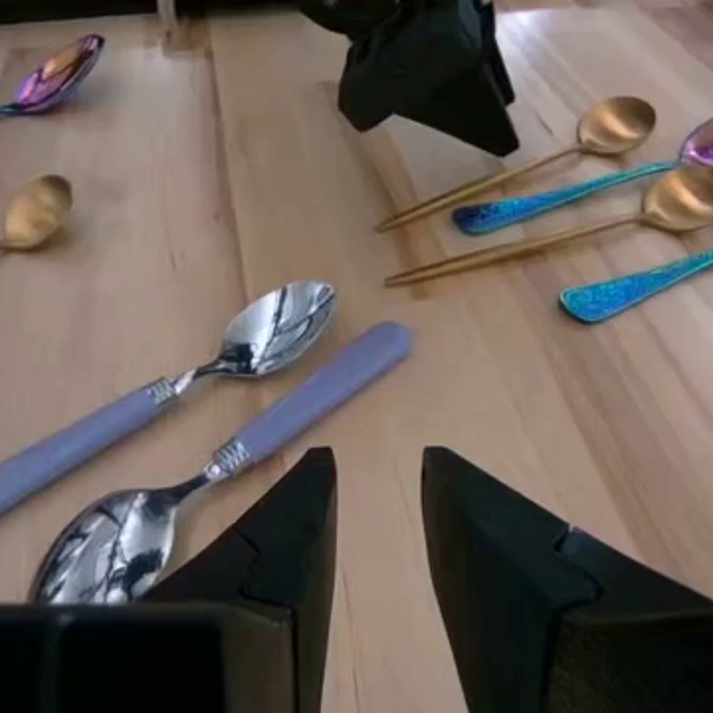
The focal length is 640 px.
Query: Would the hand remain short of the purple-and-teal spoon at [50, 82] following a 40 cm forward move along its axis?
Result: No.
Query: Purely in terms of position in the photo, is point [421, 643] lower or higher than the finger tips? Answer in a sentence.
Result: In the photo, point [421, 643] appears lower than the finger tips.
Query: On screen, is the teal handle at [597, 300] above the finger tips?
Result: Yes.
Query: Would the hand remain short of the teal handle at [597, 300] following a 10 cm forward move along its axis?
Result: Yes.
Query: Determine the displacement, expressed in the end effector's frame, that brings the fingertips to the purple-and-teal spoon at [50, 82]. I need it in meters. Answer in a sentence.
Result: Measured from the fingertips in the tool frame, the purple-and-teal spoon at [50, 82] lies 0.176 m left, 0.077 m up and 0.319 m forward.
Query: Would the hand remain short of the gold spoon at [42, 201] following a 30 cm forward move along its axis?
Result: No.
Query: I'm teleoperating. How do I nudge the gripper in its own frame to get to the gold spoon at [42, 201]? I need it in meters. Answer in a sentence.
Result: In the end effector's own frame, reaching the gold spoon at [42, 201] takes a move of 0.143 m left, 0.020 m up and 0.209 m forward.
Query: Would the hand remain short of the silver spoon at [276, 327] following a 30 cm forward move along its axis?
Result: No.
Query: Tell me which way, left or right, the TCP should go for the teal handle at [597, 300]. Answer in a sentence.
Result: From the hand's current position, the teal handle at [597, 300] is to the right.
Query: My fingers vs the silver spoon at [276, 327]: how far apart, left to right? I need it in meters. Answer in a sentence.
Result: The lateral move that lines the hand up with the silver spoon at [276, 327] is 0.030 m left.
